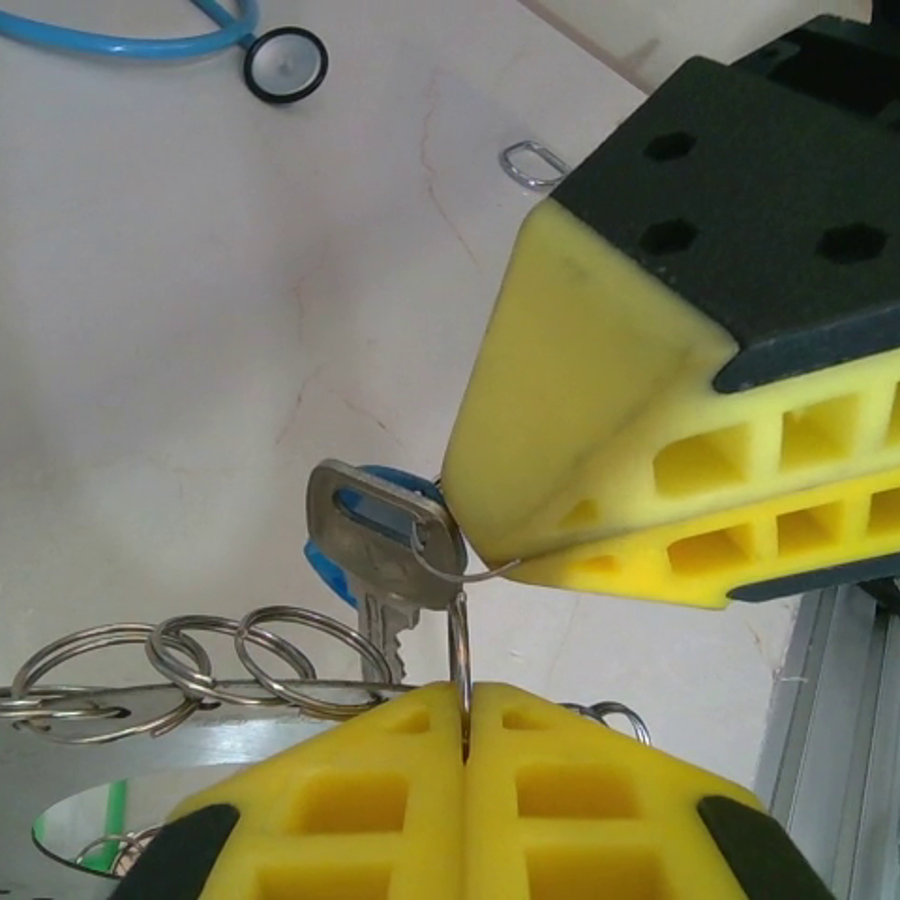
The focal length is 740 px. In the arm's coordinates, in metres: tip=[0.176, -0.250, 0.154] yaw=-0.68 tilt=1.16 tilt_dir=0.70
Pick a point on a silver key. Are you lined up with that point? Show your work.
Silver key: pixel (387, 540)
Going straight down, the gripper lands at: (271, 884)
Gap right in the picture ≈ -0.012 m, ignoring height (the point only appears right of the landing spot because of the viewpoint)
Gap up in the picture ≈ 0.025 m
Picture right, in the arm's axes = (cos(yaw), sin(yaw)) = (cos(-0.68), sin(-0.68)) = (0.778, -0.629)
Picture up, in the arm's axes = (-sin(yaw), cos(yaw)) = (0.629, 0.778)
Move = gap right · picture right + gap up · picture up = -0.012 · (0.778, -0.629) + 0.025 · (0.629, 0.778) = (0.006, 0.027) m
Goal = tip + move = (0.176, -0.250) + (0.006, 0.027) = (0.182, -0.223) m
Distance to move = √(0.006² + 0.027²) = 0.028 m
Lined up (within 0.02 m)? 0.028 ≥ 0.02, so no
